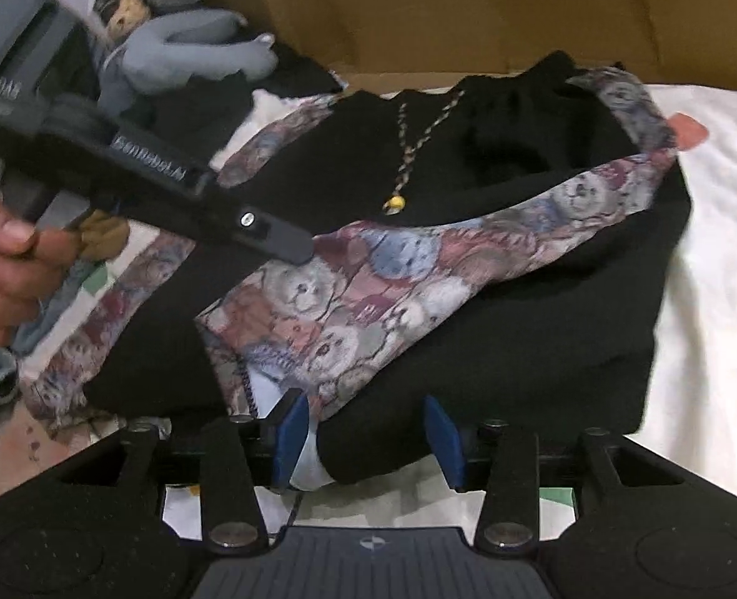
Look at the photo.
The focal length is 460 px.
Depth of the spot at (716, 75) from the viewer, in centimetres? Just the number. 33.2
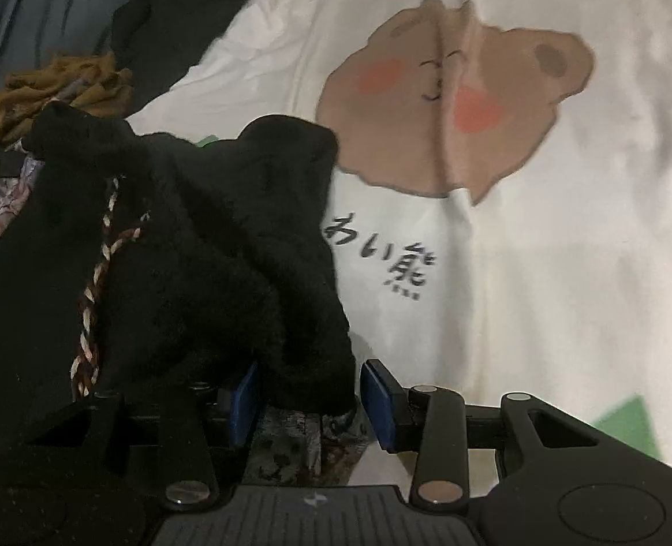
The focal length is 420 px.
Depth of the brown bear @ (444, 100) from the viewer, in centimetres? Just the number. 22.9
